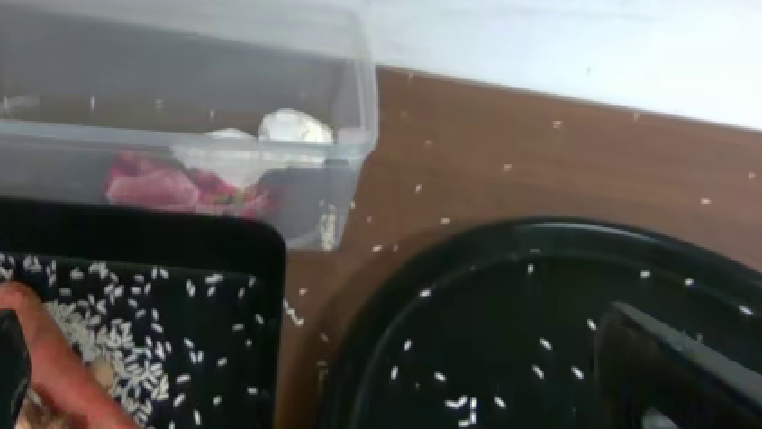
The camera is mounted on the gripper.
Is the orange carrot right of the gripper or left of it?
Left

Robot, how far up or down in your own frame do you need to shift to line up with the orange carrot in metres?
0.158 m down

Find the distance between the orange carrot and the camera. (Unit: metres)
About 0.275 m

